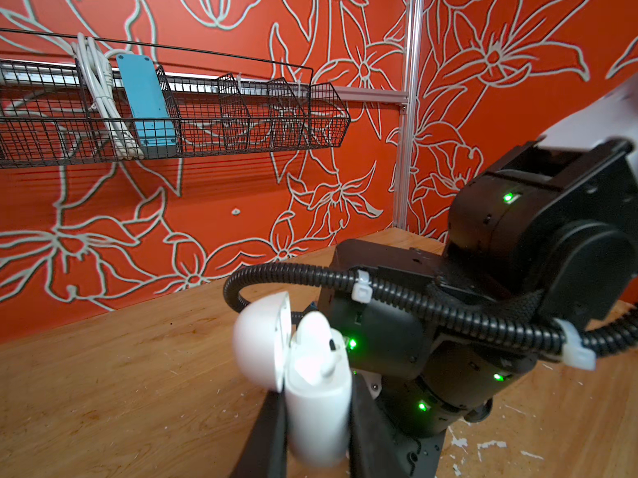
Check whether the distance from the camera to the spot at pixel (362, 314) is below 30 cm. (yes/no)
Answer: Yes.
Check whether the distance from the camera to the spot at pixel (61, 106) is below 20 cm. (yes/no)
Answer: No.
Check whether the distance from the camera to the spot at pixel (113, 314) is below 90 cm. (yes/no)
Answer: Yes.
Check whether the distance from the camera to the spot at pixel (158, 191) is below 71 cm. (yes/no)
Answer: Yes.
